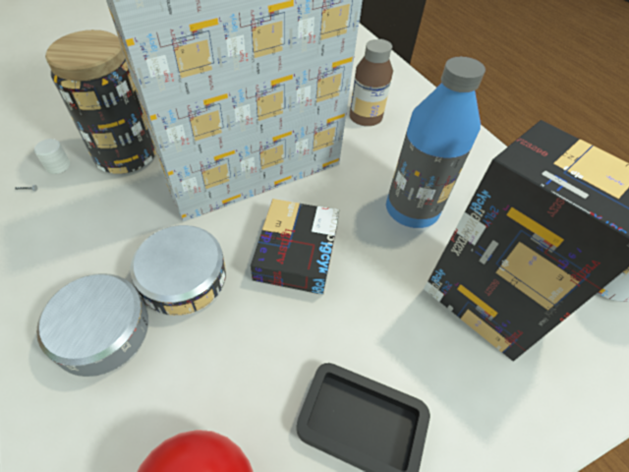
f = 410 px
[request] How far off is the box seen at (547,236) from whoever took this picture, in cm? Roughly is fine. Number only.
[reply] 28
[request] Who is nearer to the camera, the bottle seen at (436,146) or the surface at (232,471)?
[reply] surface at (232,471)
[request] Pick the nearer of the surface at (416,450) and the surface at (478,168).
[reply] surface at (416,450)
[request] For the log: distance between the surface at (270,162) and the bottle seen at (436,146), in cm? Roughly is fine. Number only.
[reply] 17
[request] The surface at (270,162) — depth, in cm? Roughly is fine. Number only.
[reply] 44
